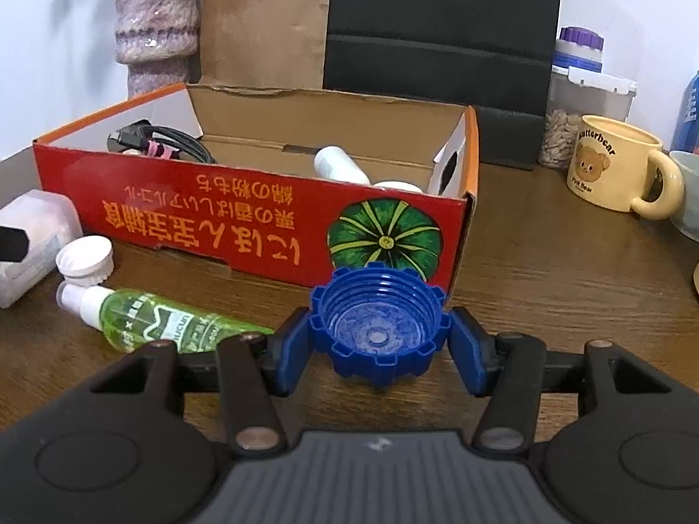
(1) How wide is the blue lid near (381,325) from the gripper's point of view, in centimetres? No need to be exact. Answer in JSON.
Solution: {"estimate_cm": 5}
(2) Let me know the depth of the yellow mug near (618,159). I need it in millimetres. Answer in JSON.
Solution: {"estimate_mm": 361}
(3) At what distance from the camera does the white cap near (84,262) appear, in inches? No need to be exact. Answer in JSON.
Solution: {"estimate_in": 8}
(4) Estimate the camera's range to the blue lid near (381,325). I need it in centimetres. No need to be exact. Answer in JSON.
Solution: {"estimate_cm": 15}
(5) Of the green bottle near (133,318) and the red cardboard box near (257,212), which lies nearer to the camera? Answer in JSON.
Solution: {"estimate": "green bottle"}
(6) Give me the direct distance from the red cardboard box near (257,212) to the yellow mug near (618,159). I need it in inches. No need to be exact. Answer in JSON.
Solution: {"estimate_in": 13}
